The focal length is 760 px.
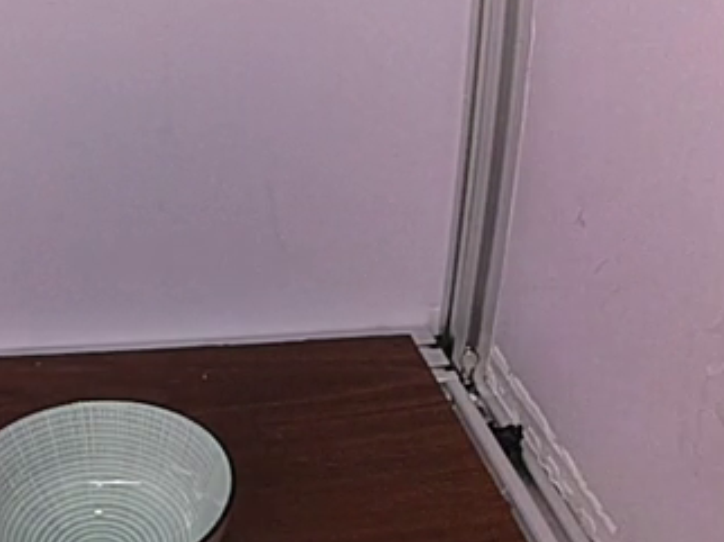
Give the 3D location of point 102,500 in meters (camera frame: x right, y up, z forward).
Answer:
(-0.110, -0.097, 0.301)

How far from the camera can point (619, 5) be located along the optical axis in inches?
14.24

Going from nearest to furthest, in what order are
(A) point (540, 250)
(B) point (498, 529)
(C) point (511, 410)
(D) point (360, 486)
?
(B) point (498, 529) < (D) point (360, 486) < (A) point (540, 250) < (C) point (511, 410)

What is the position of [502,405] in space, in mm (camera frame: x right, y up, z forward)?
(95, -90, 502)

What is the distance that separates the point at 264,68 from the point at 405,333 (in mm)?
211

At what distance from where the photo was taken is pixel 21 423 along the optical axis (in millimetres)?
296

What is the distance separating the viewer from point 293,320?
523mm

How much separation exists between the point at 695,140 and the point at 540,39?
0.155 metres

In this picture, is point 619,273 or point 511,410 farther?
point 511,410

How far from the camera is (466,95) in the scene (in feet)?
1.584

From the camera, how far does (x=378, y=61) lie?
1.525 feet

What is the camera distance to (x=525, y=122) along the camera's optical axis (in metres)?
0.470

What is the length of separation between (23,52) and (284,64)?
0.518 feet

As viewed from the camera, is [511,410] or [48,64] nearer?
[48,64]

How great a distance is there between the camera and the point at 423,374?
474mm

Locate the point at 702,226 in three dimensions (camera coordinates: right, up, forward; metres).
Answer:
(0.152, 0.021, 0.317)

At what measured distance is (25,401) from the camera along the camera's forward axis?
412mm

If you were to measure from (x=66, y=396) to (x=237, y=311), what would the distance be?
135 millimetres

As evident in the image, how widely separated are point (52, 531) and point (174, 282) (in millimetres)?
230

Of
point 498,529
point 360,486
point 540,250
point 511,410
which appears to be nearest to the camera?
point 498,529

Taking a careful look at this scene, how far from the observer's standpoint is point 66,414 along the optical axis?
0.308 m

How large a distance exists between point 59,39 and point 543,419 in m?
0.375

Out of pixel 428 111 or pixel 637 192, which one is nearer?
pixel 637 192
